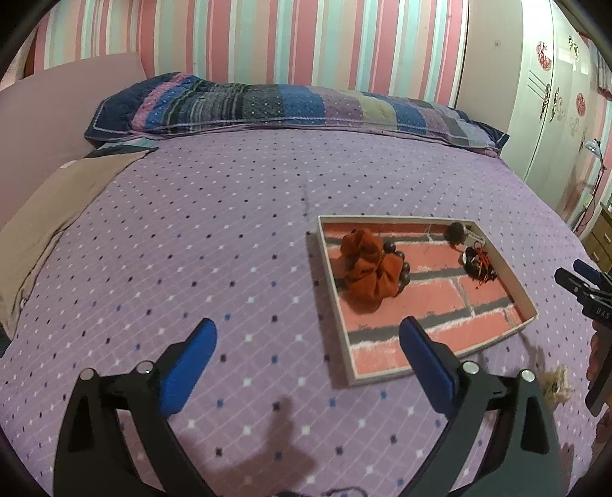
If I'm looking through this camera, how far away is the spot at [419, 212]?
approximately 441 millimetres
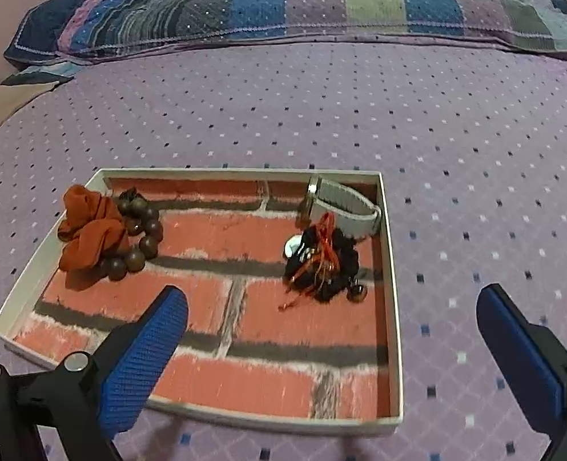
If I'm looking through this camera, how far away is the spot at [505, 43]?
approximately 744 millimetres
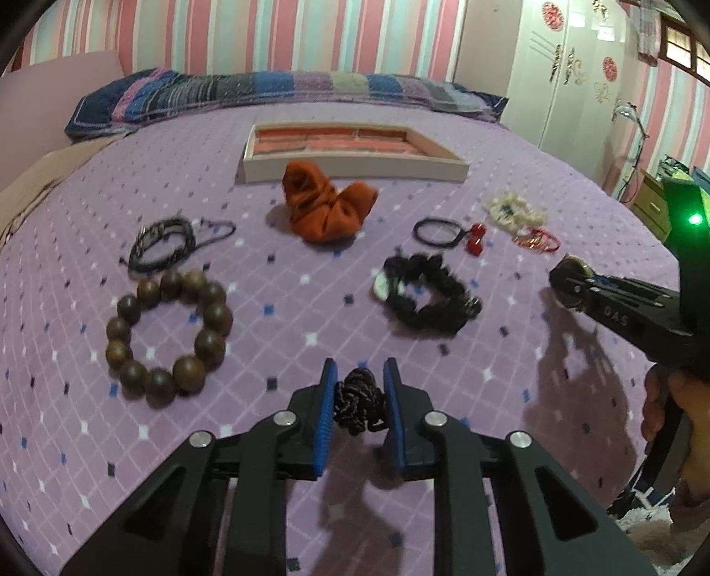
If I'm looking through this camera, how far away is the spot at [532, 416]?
approximately 143 millimetres
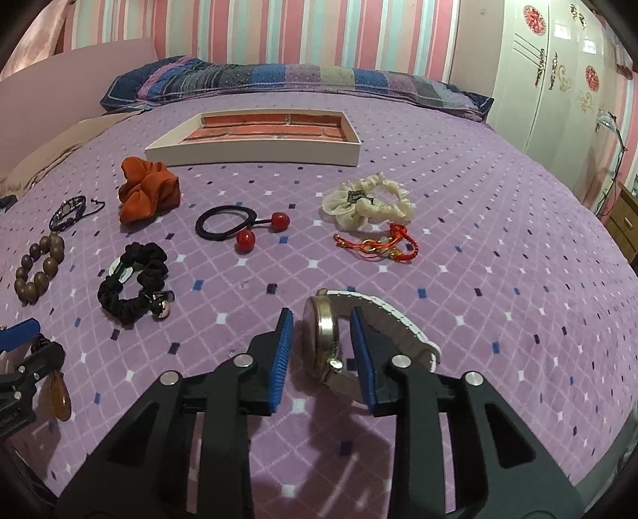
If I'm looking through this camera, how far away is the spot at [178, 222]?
approximately 209 millimetres
